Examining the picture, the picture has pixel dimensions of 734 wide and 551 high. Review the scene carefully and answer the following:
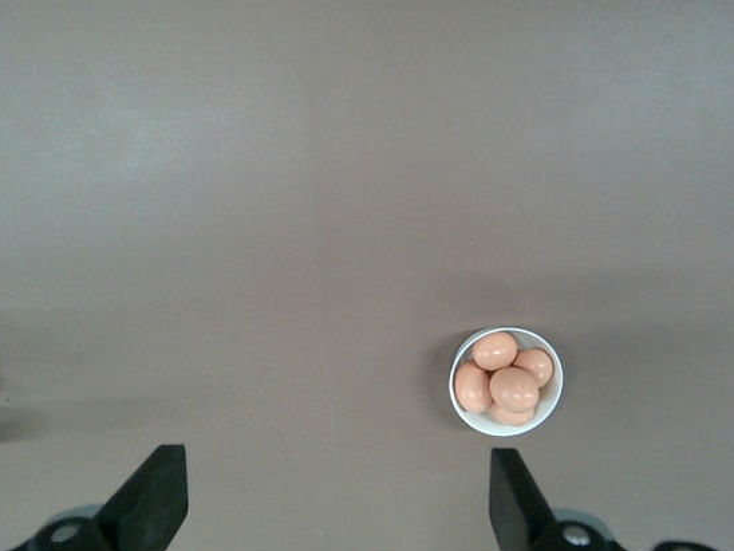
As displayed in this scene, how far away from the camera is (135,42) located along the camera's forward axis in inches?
20.48

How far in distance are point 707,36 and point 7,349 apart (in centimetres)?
81.7

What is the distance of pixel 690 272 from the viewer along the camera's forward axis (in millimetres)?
560

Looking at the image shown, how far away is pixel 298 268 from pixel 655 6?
456 mm

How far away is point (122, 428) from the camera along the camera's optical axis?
59.1 centimetres

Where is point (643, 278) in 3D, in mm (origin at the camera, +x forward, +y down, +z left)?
(561, 3, -304)

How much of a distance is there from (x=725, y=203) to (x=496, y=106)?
27.2 centimetres

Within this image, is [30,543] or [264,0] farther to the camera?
[264,0]

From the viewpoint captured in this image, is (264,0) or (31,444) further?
(31,444)

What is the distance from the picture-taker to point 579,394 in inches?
23.00

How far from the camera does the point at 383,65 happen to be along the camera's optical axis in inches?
20.61

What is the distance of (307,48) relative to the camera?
0.521 metres

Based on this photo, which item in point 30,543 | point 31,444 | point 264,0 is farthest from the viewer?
point 31,444

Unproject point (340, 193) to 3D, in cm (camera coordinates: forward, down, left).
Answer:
(54.6, -8.6, 2.7)

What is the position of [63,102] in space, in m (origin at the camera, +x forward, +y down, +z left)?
(0.530, -0.177, 0.311)

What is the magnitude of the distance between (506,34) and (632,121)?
0.527ft

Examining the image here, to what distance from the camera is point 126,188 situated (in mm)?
545

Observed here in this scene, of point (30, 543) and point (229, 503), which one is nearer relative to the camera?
point (30, 543)

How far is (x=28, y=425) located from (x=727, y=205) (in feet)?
2.665

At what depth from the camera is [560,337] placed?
57.3 centimetres

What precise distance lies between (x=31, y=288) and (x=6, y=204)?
0.303ft

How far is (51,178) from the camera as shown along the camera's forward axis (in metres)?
0.544

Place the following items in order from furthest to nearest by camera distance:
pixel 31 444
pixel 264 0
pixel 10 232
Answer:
1. pixel 31 444
2. pixel 10 232
3. pixel 264 0
